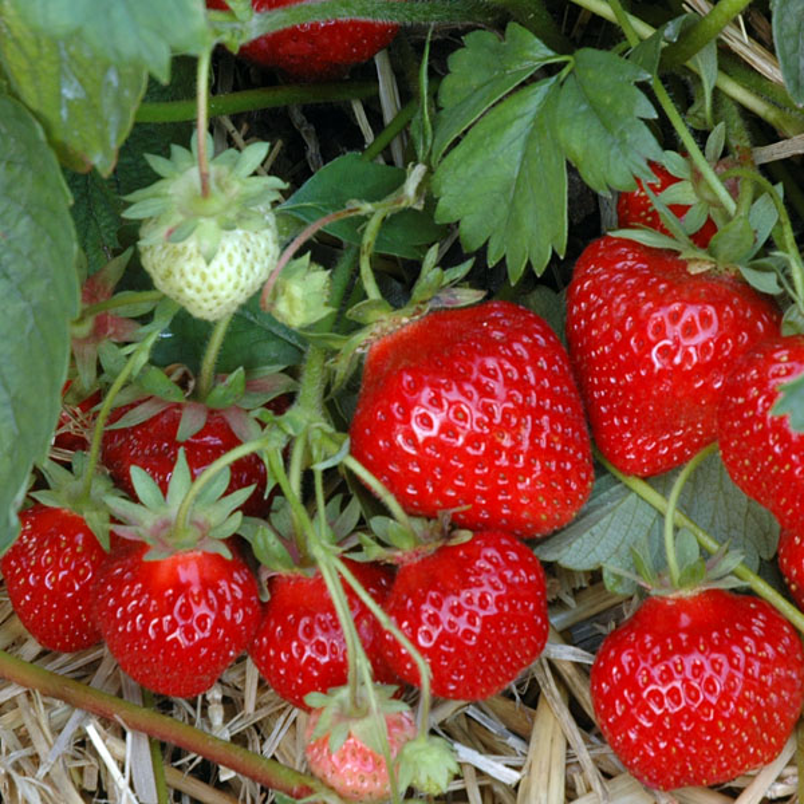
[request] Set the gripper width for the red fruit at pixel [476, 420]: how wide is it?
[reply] 3.9 cm
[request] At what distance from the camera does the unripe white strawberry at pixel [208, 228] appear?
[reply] 30.3 cm
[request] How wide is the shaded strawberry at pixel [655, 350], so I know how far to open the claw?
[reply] 3.8 cm
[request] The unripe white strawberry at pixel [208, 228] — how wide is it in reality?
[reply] 2.3 cm
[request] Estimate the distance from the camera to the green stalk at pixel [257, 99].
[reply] 38.1 cm
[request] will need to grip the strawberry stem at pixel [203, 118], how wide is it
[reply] 0.2 cm
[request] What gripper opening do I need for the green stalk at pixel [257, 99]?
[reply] 0.4 cm
